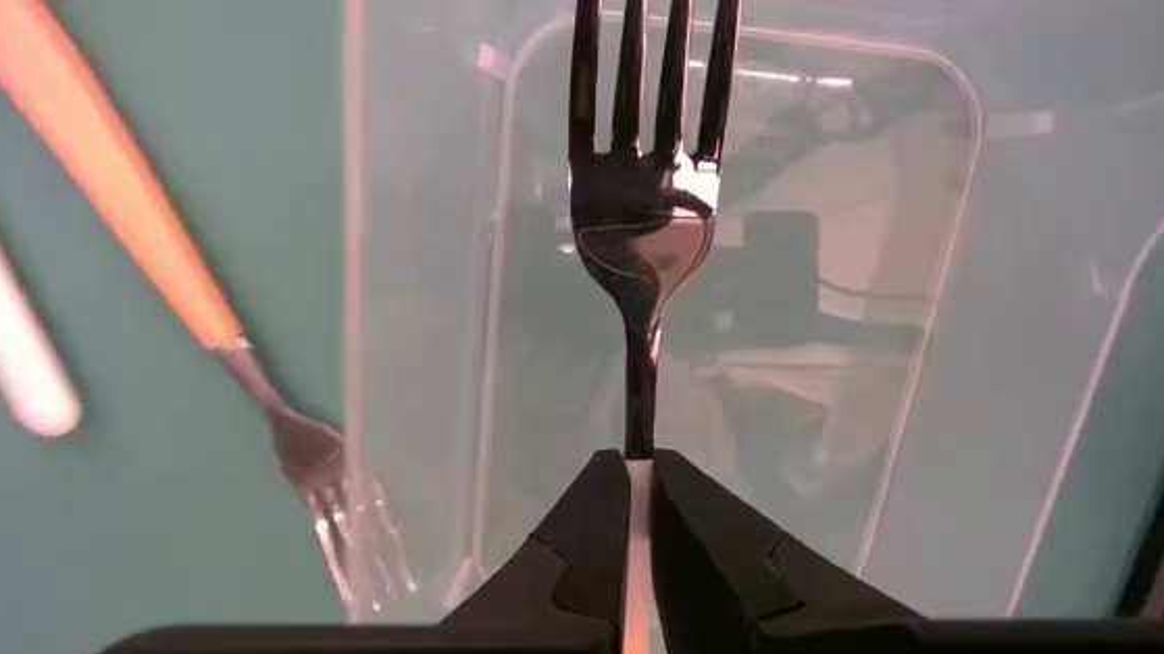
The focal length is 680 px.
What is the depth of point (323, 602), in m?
0.225
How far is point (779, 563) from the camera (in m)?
0.069
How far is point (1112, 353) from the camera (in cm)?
18.0
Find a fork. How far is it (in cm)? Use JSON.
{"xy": [642, 194], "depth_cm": 9.8}
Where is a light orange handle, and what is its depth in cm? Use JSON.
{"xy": [13, 32], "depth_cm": 16.1}
